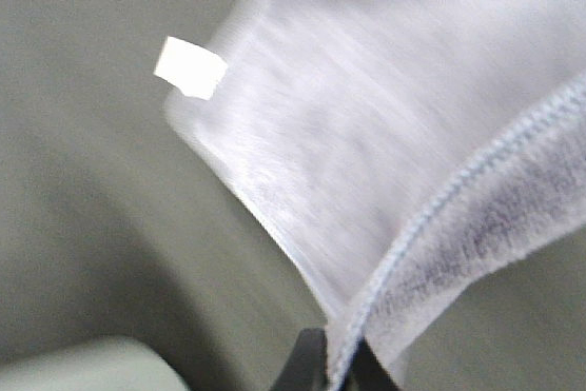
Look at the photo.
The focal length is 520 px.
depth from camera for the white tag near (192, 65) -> Estimated at 12.7 inches.
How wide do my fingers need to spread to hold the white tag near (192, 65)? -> About 1.2 inches across.
